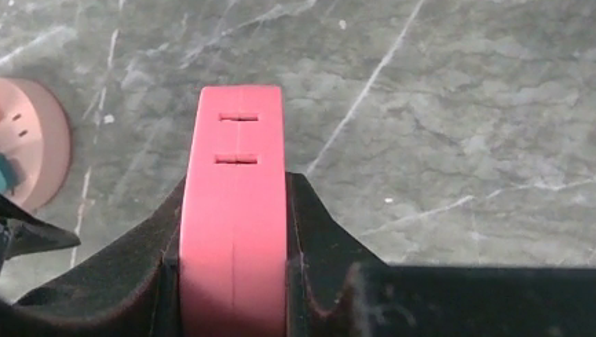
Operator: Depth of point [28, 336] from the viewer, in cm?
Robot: Roughly 4.2 centimeters
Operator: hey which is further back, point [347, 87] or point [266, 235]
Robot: Point [347, 87]
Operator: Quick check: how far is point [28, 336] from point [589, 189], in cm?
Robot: Roughly 32.7 centimeters
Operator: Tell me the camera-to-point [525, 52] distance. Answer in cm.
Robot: Roughly 32.5 centimeters
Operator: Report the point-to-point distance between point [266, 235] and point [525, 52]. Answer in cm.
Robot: Roughly 27.5 centimeters
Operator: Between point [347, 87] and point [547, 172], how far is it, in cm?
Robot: Roughly 12.0 centimeters
